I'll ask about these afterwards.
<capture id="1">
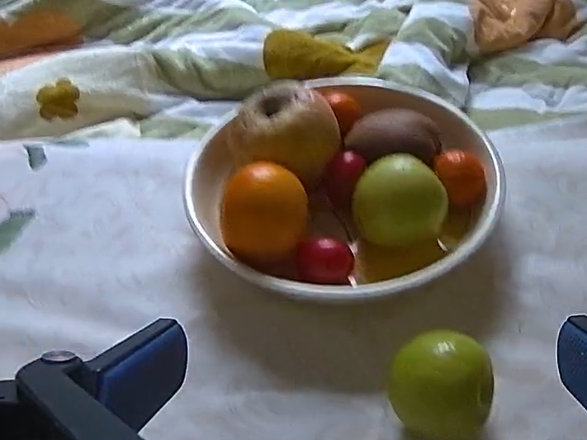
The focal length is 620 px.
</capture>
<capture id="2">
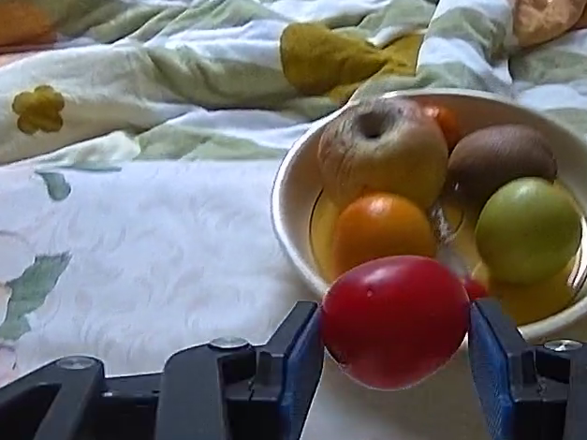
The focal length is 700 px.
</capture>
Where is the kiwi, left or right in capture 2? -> right
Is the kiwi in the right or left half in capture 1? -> right
